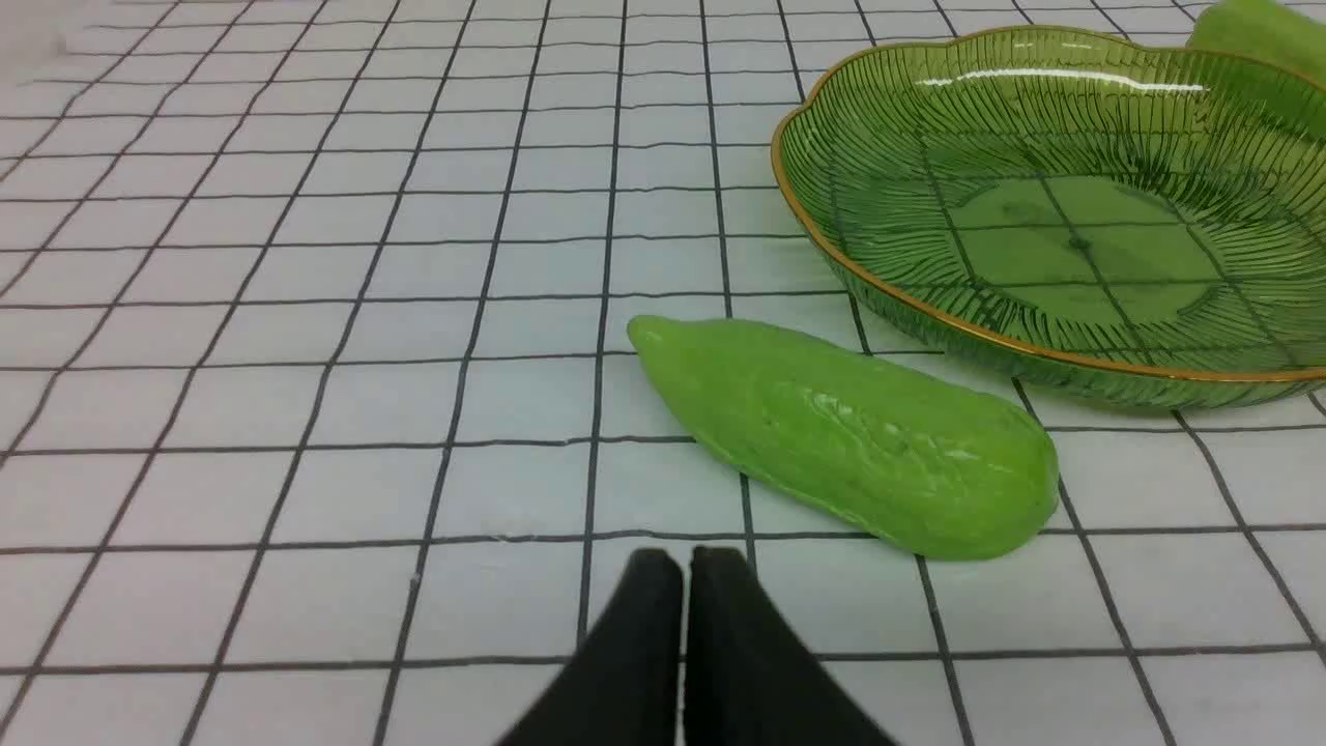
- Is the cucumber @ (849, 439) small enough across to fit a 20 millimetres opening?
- nope
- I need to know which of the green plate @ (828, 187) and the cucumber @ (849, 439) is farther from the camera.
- The green plate is the more distant one.
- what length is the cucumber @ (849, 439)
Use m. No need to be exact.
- I'd say 0.12 metres.
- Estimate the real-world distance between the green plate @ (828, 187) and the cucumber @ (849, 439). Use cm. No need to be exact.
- My estimate is 17 centimetres.
